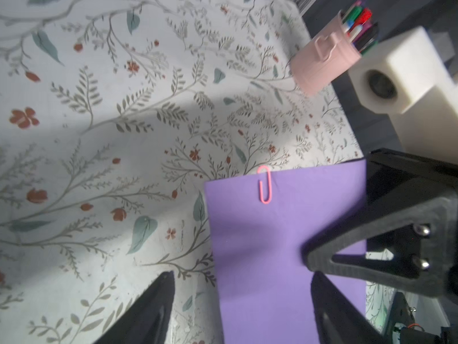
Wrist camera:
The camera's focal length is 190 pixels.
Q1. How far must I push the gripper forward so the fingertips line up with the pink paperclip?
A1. 3.0 centimetres.

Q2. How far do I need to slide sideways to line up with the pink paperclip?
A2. Right: 1.5 centimetres.

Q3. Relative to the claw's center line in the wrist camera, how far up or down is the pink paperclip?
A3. Up: 2.2 centimetres.

